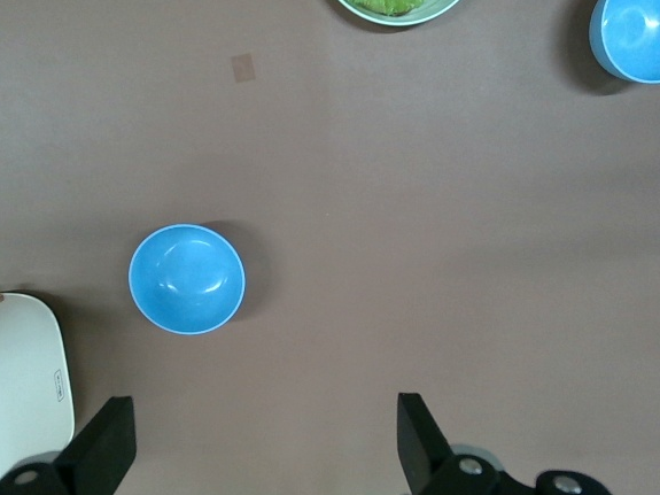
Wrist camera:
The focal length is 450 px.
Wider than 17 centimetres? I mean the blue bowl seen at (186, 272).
No.

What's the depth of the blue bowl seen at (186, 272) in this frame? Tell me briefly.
From the viewpoint of this photo, the blue bowl seen at (186, 272) is 562 millimetres away.

